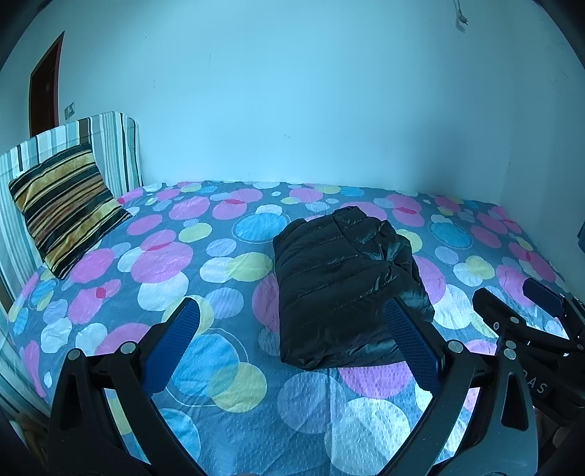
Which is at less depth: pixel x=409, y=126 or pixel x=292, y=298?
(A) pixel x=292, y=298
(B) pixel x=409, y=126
A
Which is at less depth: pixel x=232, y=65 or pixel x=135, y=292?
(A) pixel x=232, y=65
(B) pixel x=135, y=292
B
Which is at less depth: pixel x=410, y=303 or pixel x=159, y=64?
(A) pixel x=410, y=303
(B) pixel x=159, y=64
A
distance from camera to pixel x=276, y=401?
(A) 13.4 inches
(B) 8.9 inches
B
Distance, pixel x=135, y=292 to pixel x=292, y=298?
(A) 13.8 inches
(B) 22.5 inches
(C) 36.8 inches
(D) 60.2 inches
A
